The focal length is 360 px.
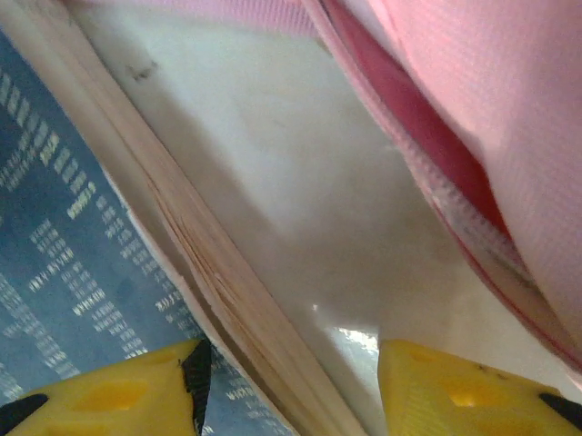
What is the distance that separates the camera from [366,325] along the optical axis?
0.099m

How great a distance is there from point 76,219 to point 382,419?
0.108m

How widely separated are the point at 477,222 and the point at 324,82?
48 mm

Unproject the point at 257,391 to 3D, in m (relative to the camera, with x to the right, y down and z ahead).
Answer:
(-0.010, 0.051, 0.106)

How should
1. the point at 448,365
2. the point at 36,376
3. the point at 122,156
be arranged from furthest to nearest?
the point at 36,376 → the point at 122,156 → the point at 448,365

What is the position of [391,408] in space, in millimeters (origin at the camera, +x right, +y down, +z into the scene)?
(23, 43, 82)

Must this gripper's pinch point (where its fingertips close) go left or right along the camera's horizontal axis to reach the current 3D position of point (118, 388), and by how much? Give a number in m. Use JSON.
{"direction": "left", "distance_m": 0.035}

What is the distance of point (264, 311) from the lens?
0.102 meters

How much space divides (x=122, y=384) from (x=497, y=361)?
91 mm

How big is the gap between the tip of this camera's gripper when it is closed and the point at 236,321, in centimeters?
1.9

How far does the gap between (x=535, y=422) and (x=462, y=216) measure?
4.0 cm

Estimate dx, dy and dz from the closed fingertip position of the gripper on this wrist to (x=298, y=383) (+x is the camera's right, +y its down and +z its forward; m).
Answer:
(0.002, 0.013, 0.012)

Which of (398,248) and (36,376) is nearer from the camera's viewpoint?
(398,248)

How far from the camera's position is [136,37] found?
9.2 centimetres

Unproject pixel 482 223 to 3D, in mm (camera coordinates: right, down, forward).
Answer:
(42, 0, 78)

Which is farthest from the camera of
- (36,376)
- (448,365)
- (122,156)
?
(36,376)

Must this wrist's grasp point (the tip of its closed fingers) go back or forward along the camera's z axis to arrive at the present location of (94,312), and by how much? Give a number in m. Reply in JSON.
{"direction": "forward", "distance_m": 0.021}

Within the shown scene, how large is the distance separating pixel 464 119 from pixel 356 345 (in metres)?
0.065

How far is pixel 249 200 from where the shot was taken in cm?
9.7

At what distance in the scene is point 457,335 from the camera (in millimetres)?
94

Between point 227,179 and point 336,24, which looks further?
point 227,179

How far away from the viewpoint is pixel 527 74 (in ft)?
0.208

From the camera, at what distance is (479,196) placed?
0.255 ft

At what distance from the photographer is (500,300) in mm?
86

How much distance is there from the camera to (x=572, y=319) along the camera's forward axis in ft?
0.224

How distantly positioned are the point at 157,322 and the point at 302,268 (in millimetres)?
48
